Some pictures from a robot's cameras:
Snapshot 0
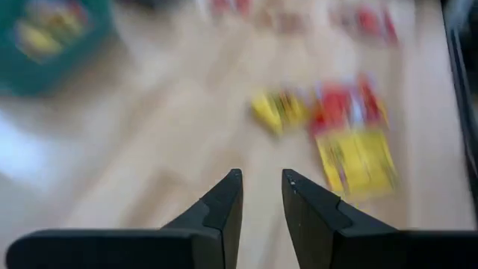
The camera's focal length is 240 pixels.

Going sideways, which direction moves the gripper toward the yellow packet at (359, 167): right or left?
right

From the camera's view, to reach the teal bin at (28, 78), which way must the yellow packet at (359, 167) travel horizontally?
left

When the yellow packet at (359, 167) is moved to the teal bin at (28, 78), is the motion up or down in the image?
up

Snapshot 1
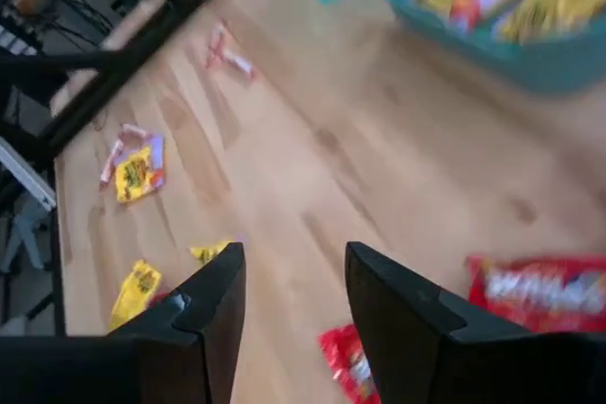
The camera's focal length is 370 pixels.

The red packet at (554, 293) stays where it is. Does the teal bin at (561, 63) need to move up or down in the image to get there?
down

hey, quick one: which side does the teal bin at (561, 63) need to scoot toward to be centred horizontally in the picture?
left

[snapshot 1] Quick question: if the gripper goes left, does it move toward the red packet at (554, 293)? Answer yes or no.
no

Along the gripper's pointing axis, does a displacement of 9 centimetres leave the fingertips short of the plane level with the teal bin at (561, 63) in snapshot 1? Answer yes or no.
yes

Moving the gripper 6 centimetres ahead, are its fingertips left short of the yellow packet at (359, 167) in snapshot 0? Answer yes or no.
yes

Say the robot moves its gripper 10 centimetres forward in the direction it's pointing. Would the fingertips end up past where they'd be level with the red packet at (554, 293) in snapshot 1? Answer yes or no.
yes

